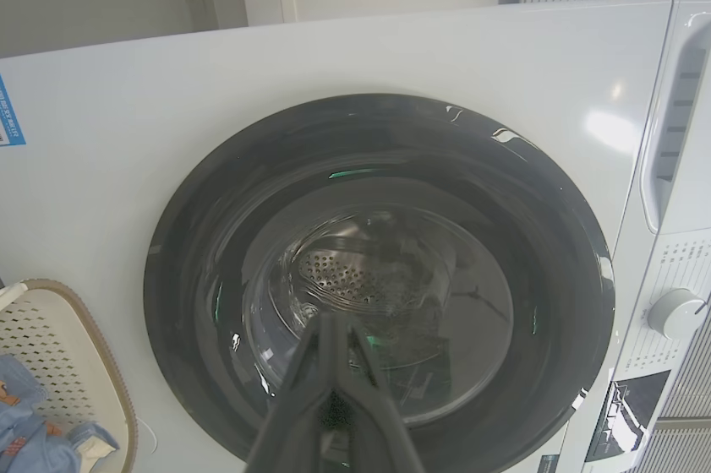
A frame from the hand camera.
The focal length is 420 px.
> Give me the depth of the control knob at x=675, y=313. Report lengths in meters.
0.430 m
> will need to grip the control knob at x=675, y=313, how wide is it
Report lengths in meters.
0.051 m
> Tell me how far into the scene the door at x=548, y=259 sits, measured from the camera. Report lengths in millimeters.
384 mm
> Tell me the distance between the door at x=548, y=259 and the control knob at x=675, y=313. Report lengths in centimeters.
17.4 cm
